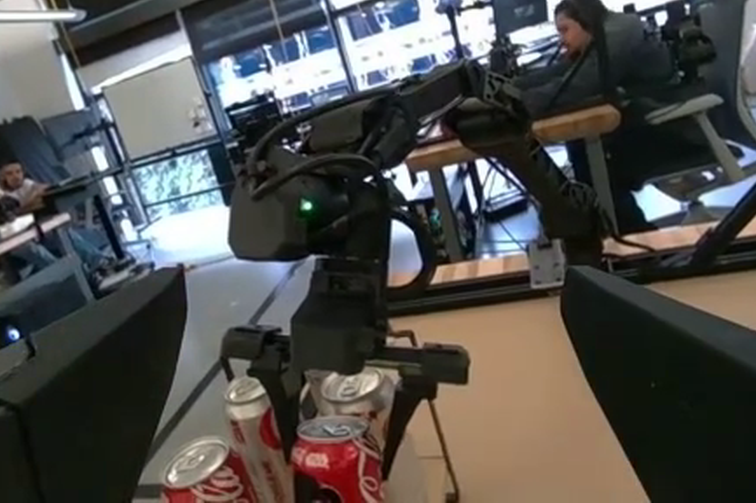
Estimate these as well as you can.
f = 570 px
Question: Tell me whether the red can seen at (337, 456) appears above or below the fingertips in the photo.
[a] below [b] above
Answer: a

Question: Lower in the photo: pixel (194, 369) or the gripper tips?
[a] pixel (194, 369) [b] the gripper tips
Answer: a

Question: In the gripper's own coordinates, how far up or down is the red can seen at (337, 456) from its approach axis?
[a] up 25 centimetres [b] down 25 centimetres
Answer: b

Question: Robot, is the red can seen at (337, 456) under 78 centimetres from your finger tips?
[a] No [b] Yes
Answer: b

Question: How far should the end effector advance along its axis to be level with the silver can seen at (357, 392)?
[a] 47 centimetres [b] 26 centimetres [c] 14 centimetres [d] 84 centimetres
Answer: b

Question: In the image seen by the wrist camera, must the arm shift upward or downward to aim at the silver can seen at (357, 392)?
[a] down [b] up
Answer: a

